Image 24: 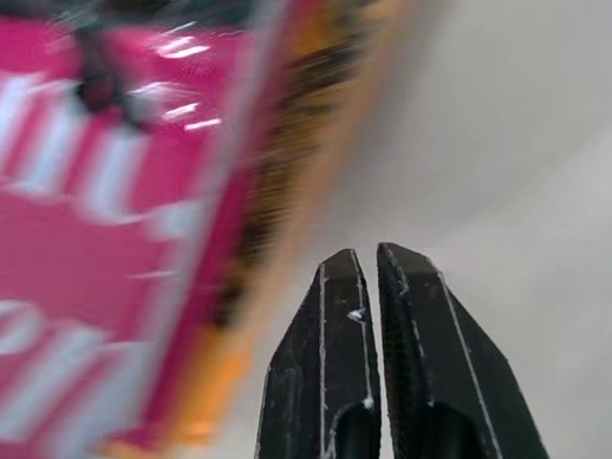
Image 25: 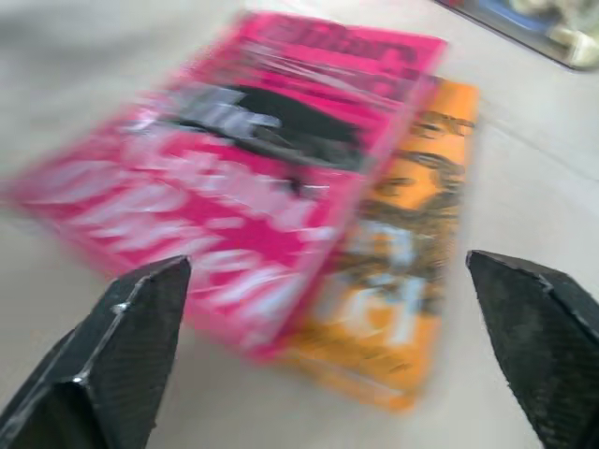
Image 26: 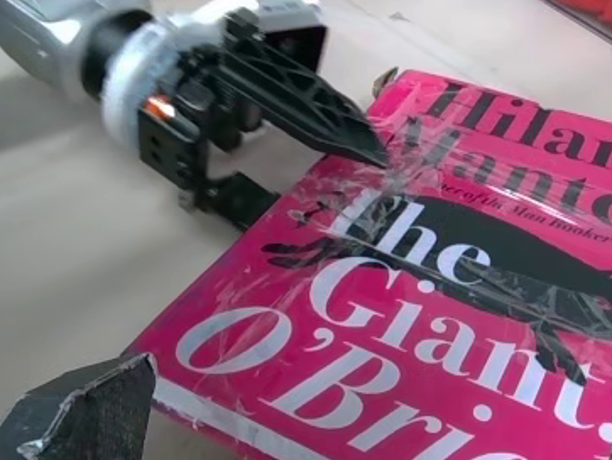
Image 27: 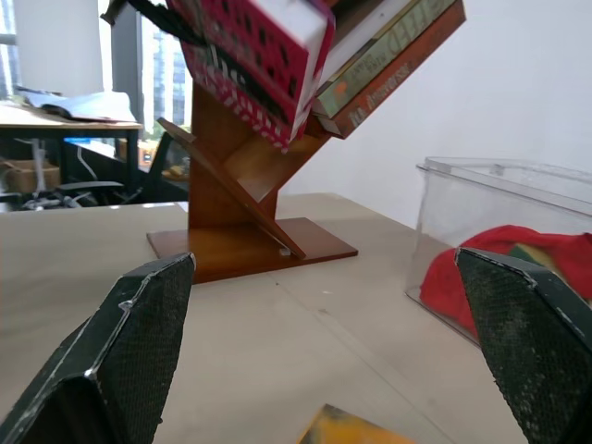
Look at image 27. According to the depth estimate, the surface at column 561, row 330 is 0.062 m from the camera.
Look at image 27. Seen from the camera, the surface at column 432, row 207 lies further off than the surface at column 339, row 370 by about 0.100 m.
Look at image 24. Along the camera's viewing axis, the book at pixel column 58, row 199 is 0.121 m out.
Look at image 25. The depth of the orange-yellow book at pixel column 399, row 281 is 0.176 m.
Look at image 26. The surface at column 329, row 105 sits 0.275 m from the camera.
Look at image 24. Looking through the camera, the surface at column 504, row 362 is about 0.065 m away.
